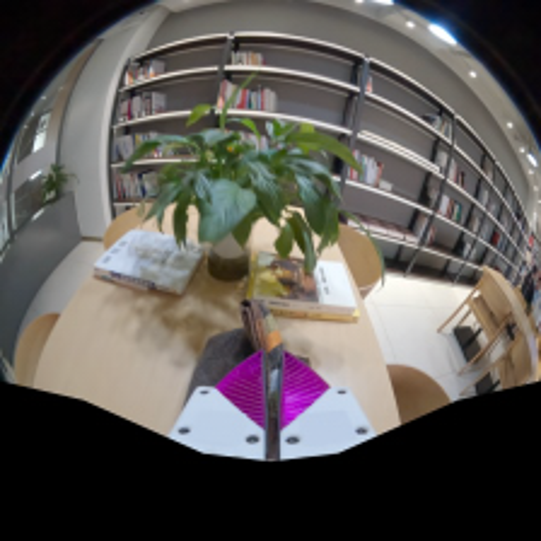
### Give me the range from the camera to point (346, 303).
39 cm

### Depth reading at point (377, 307)?
158 cm

### From point (295, 431), how far is point (300, 351)?
28 cm

### camera to point (124, 184) distance pls
161 cm

### Which would the camera see as farther away: point (97, 320) or point (192, 223)?
Point (192, 223)

### Which is farther from the spot the photo was taken from, point (300, 351) or point (295, 431)?
Point (300, 351)

### Measure point (97, 320) to point (377, 307), straight line.
179 cm

